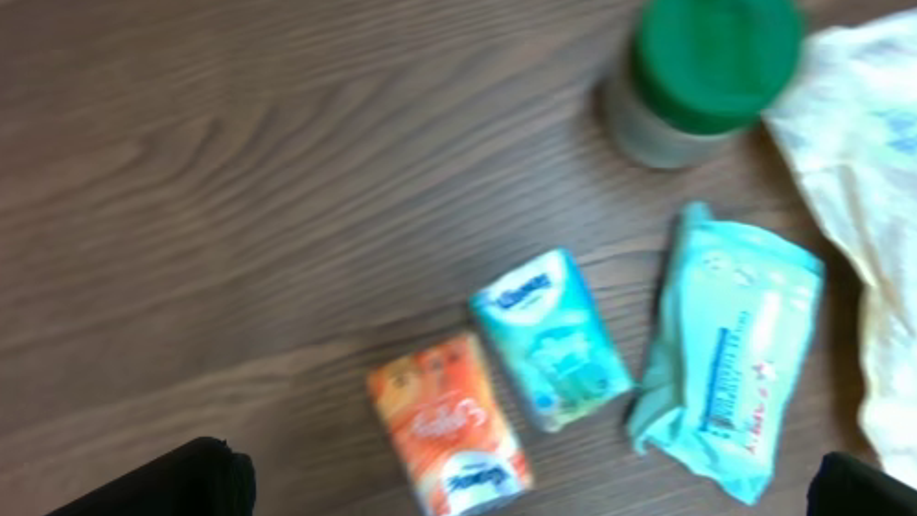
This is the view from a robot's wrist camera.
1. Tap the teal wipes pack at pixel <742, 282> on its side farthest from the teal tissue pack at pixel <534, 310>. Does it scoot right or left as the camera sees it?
left
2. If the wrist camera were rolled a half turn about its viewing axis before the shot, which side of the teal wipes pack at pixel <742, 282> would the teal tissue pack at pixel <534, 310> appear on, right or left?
right
